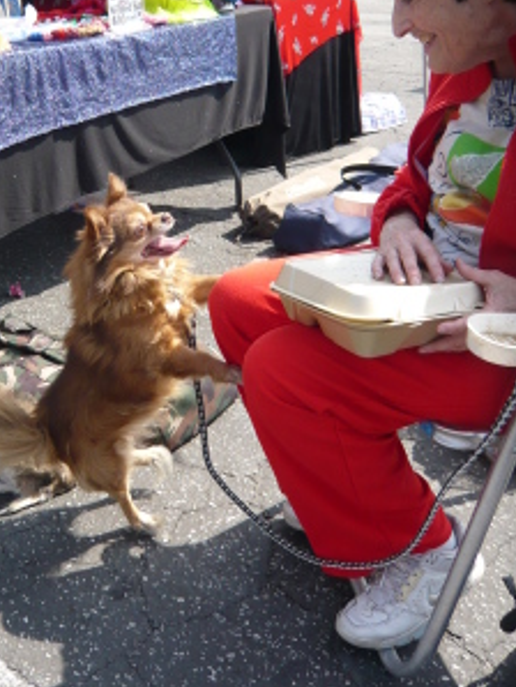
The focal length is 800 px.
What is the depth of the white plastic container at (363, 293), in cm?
143.7
